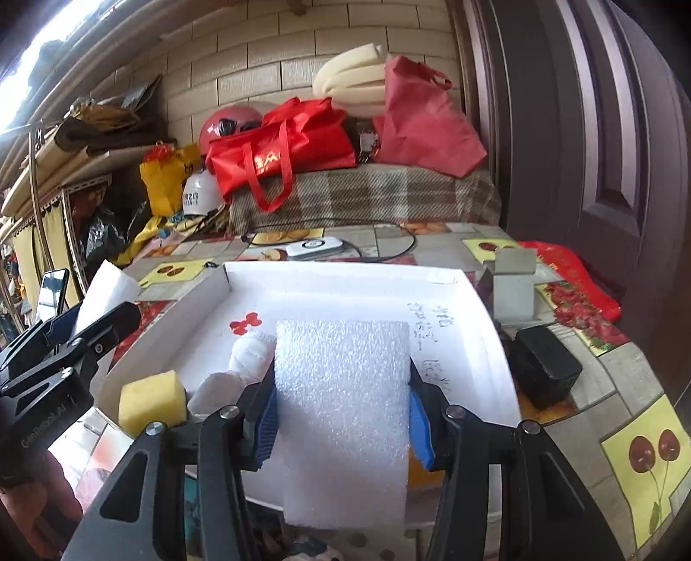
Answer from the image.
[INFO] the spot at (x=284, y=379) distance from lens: 101 millimeters
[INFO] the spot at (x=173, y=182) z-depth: 730 millimeters
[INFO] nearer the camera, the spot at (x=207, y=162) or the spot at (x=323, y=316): the spot at (x=323, y=316)
